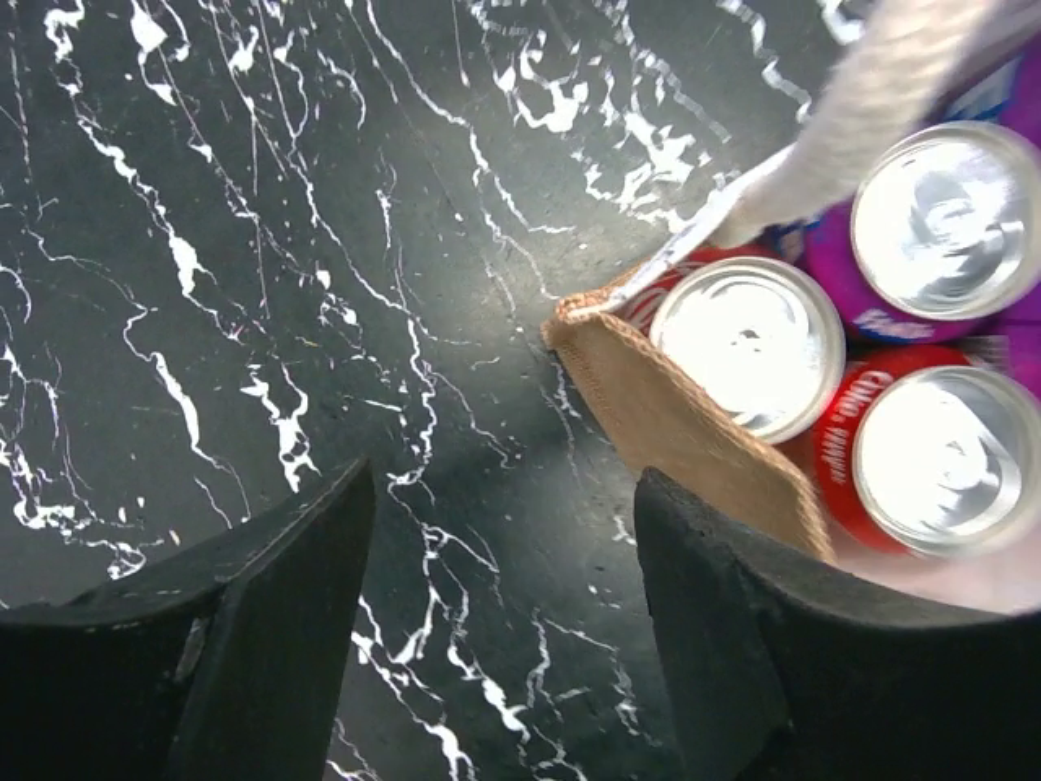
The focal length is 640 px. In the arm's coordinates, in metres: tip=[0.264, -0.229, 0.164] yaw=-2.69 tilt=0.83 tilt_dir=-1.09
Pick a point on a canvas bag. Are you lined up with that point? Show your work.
Canvas bag: pixel (923, 56)
Spot straight below the gripper: (517, 422)
Gap right in the image ≈ 0.095 m
Gap up in the image ≈ 0.095 m
Image right, in the arm's axes = (cos(yaw), sin(yaw)) = (cos(-2.69), sin(-2.69)) = (-0.900, -0.436)
Image up, in the arm's axes = (-sin(yaw), cos(yaw)) = (0.436, -0.900)
Move = gap right × image right + gap up × image up = 0.095 × (-0.900, -0.436) + 0.095 × (0.436, -0.900) = (-0.044, -0.127) m
Target = tip + move = (0.264, -0.229) + (-0.044, -0.127) = (0.220, -0.356) m
Length of the move = √((-0.044)² + (-0.127)²) = 0.134 m
Lined up (within 0.02 m)? 0.134 ≥ 0.02, so no
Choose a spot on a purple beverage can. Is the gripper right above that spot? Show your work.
Purple beverage can: pixel (934, 248)
Spot straight below the gripper: (517, 422)
Gap right in the image ≈ 0.119 m
Gap up in the image ≈ 0.059 m
Image right, in the arm's axes = (cos(yaw), sin(yaw)) = (cos(-2.69), sin(-2.69)) = (-0.900, -0.436)
Image up, in the arm's axes = (-sin(yaw), cos(yaw)) = (0.436, -0.900)
Move = gap right × image right + gap up × image up = 0.119 × (-0.900, -0.436) + 0.059 × (0.436, -0.900) = (-0.081, -0.105) m
Target = tip + move = (0.264, -0.229) + (-0.081, -0.105) = (0.183, -0.334) m
Length of the move = √((-0.081)² + (-0.105)²) = 0.133 m
Lined up (within 0.02 m)? 0.133 ≥ 0.02, so no
